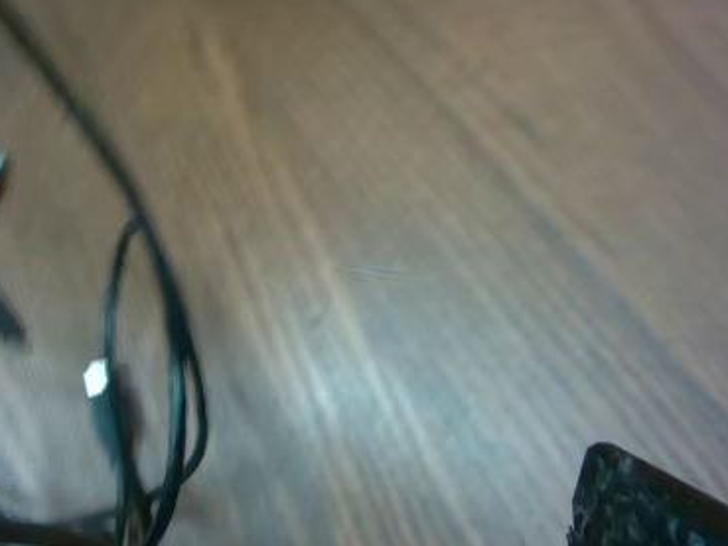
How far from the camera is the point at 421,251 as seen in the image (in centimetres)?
31.6

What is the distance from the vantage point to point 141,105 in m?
0.33

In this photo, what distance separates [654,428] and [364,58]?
8.83 inches

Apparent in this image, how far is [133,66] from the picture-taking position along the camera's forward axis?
341 mm

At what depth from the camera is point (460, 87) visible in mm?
341

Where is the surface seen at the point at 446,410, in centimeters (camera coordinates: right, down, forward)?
(3.5, 6.1, 29.7)

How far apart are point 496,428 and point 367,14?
225 millimetres

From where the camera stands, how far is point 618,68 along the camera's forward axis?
0.34 meters

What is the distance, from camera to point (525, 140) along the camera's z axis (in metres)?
0.33

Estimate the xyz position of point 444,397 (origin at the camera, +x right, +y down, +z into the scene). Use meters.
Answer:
(0.035, 0.055, 0.298)

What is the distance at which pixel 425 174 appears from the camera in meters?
0.33

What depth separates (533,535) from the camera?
0.28 metres

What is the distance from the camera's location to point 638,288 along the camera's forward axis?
314 millimetres

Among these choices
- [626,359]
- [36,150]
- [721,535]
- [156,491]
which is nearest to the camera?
[721,535]

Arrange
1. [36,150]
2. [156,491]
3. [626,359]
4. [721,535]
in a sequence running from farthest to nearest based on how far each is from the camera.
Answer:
[36,150], [626,359], [156,491], [721,535]

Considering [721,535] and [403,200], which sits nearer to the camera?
[721,535]

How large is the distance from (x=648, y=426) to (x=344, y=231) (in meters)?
0.16

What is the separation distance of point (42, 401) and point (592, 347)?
0.26 meters

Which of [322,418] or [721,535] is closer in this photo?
[721,535]

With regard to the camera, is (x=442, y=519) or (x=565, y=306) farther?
(x=565, y=306)

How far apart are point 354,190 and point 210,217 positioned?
7.4 centimetres

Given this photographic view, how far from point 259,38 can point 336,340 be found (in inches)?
6.84

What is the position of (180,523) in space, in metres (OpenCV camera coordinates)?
(-0.081, 0.111, 0.280)
